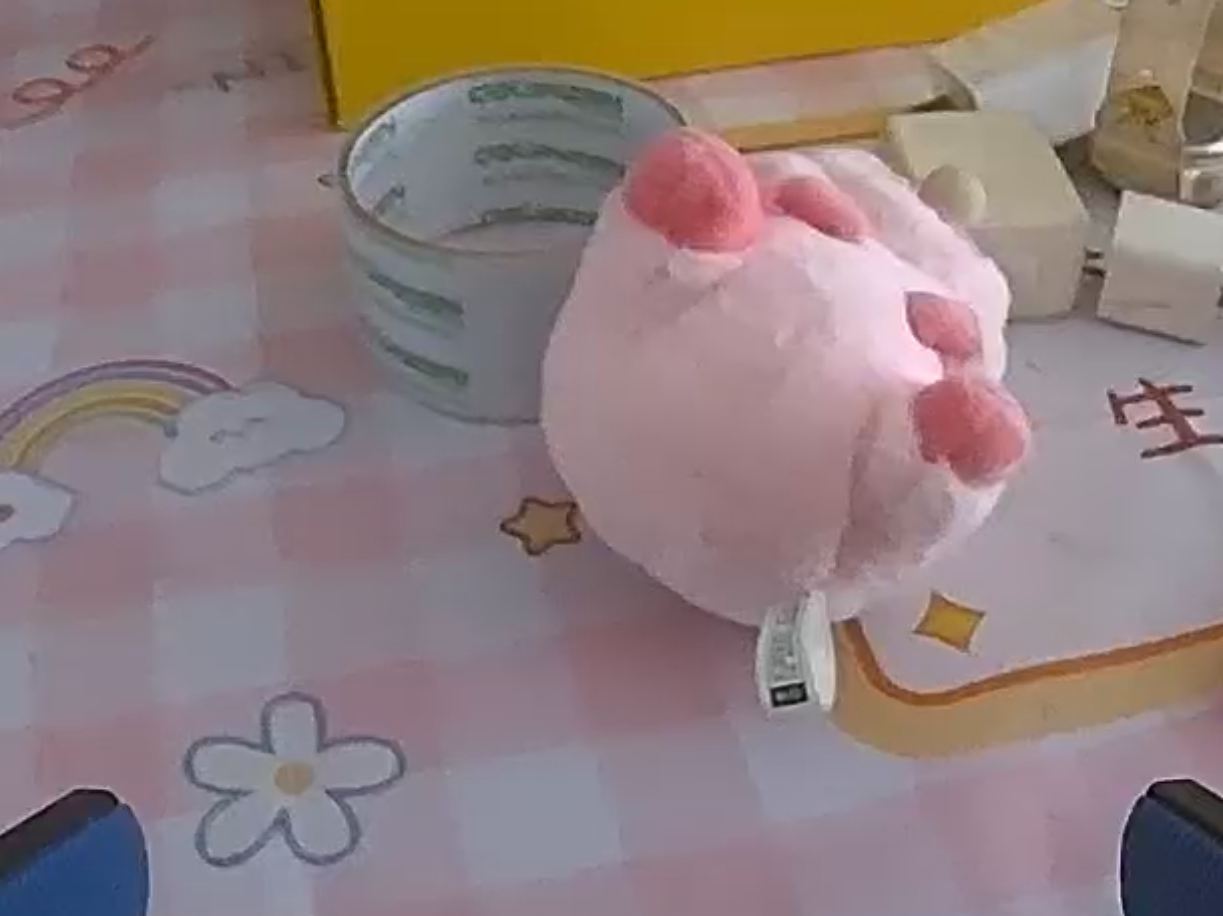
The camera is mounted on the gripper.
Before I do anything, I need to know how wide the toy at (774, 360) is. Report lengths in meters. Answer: 0.080 m
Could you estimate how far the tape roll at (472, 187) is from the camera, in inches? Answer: 14.6 in
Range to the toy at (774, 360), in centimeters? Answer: 24.3 cm
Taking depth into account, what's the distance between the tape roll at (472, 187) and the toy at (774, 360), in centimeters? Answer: 15.3 cm
